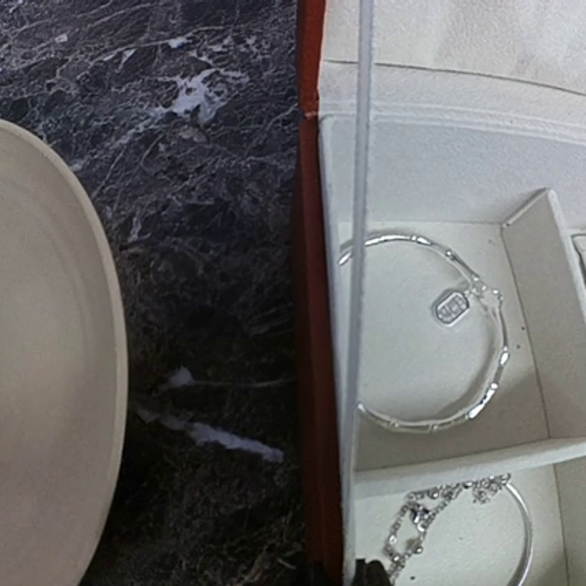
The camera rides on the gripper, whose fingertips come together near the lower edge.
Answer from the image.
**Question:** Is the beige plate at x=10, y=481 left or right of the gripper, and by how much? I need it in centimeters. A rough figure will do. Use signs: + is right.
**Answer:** -11

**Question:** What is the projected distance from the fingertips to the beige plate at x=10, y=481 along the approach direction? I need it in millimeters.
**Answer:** 32

